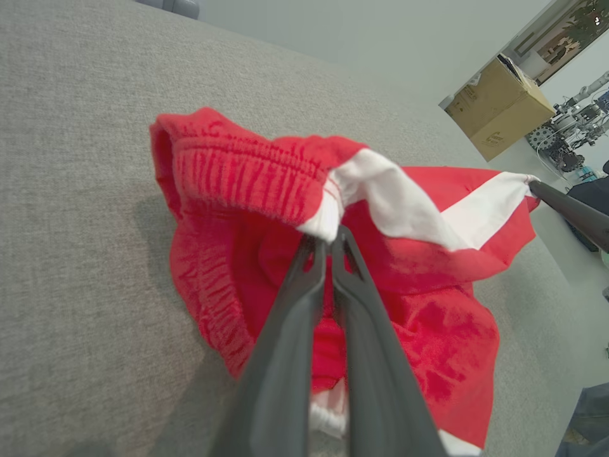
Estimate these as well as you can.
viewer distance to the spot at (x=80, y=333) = 10.8 centimeters
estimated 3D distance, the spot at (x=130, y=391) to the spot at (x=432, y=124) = 43.4 centimeters
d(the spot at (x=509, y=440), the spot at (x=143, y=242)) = 26.1 centimeters
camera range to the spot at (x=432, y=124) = 41.3 centimeters
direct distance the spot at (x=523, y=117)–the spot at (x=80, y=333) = 128.6 centimeters
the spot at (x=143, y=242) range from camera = 13.4 centimeters
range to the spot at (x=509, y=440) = 20.3 centimeters
